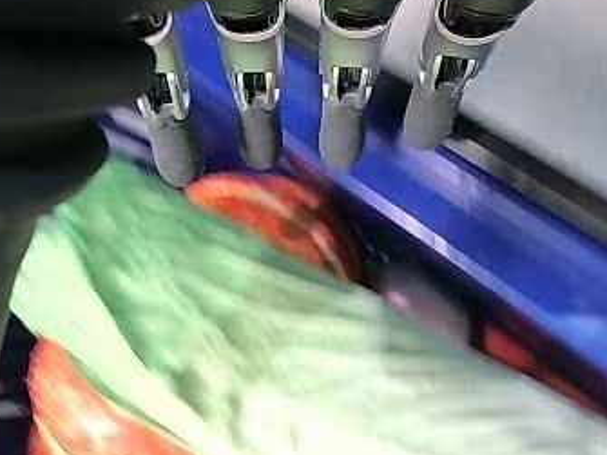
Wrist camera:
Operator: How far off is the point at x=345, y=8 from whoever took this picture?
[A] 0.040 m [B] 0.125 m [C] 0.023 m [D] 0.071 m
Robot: B
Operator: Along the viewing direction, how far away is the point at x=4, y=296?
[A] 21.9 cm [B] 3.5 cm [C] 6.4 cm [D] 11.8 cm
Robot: C
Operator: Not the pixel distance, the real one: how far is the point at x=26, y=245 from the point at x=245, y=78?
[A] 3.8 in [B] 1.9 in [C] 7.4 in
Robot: A
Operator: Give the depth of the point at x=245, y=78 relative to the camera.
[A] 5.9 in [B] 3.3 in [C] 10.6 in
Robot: A
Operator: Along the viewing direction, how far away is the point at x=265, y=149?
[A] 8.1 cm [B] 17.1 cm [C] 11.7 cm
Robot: B
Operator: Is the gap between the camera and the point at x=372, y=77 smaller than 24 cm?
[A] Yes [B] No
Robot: A
